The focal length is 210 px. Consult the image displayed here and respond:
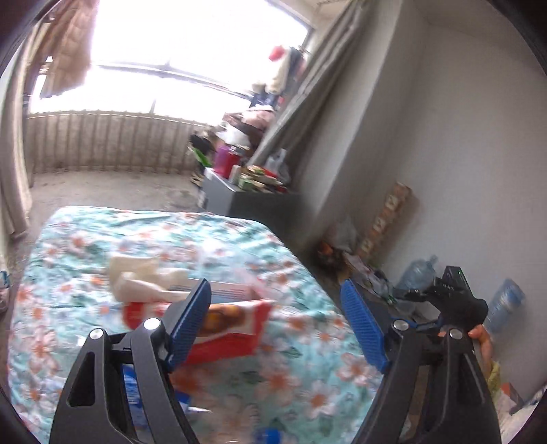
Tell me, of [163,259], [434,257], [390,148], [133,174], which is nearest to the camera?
[163,259]

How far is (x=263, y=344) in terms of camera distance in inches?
11.25

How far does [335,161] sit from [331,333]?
125.0cm

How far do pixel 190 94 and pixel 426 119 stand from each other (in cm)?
226.9

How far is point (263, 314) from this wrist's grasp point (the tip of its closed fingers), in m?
0.114

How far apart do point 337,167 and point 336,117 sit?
379 mm

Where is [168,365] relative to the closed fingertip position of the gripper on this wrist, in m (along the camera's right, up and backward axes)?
(-0.038, -0.015, 0.072)

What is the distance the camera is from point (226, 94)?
77.21 inches

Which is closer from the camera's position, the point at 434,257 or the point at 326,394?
the point at 326,394

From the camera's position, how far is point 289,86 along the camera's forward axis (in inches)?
65.61

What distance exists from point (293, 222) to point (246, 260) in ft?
4.226

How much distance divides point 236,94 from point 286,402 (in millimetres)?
2515

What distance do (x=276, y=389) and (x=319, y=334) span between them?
0.451ft

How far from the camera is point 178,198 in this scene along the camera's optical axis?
5.575 ft

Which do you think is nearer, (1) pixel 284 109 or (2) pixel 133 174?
(1) pixel 284 109

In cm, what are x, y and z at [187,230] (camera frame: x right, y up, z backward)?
(-18.9, -0.2, -43.5)

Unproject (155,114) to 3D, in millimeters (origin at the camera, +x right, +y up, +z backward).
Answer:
(-1217, 1189, -1681)

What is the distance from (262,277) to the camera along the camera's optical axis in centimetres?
41.3

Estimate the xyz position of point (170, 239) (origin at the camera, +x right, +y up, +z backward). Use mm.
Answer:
(-206, -20, -386)

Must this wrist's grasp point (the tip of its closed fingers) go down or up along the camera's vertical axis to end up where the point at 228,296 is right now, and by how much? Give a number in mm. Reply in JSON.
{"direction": "down", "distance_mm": 57}

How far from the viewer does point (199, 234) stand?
445mm

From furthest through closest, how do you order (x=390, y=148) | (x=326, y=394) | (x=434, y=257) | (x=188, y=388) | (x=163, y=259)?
(x=390, y=148) → (x=434, y=257) → (x=163, y=259) → (x=326, y=394) → (x=188, y=388)

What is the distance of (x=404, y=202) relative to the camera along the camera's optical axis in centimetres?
138.9

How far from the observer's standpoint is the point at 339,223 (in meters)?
1.716

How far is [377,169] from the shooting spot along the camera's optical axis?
1638 mm

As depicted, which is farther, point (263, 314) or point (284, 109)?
point (284, 109)

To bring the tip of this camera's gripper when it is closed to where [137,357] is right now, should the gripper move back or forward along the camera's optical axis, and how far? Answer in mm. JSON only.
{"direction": "back", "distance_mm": 79}
